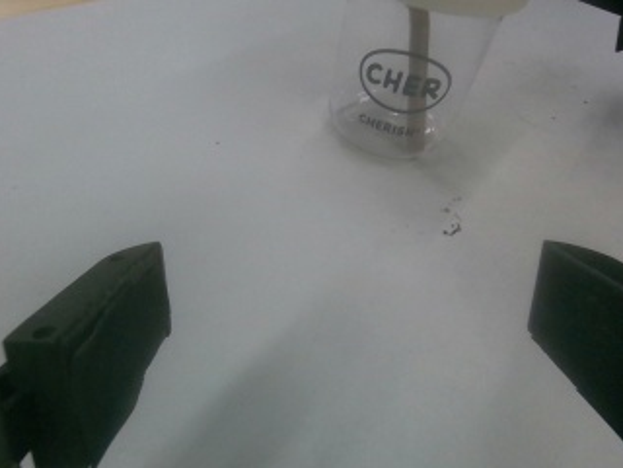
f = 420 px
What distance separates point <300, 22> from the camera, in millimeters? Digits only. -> 342
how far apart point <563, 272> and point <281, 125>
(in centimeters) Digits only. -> 19.0
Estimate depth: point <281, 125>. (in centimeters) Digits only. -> 24.7
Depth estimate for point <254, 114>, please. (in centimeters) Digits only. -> 25.1
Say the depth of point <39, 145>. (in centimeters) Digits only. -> 20.9
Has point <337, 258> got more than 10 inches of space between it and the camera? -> No.
